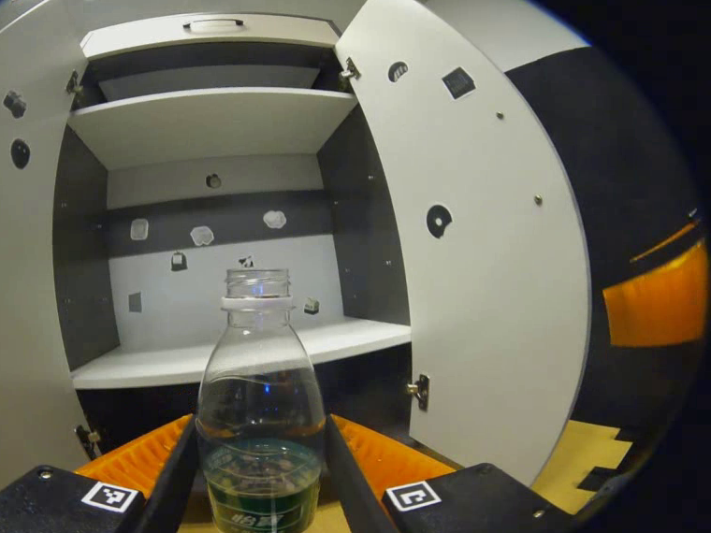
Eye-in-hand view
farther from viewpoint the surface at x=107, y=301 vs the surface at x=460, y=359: The surface at x=107, y=301
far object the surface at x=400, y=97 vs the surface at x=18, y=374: The surface at x=400, y=97
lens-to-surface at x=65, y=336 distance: 225 mm
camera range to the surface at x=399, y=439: 396 mm
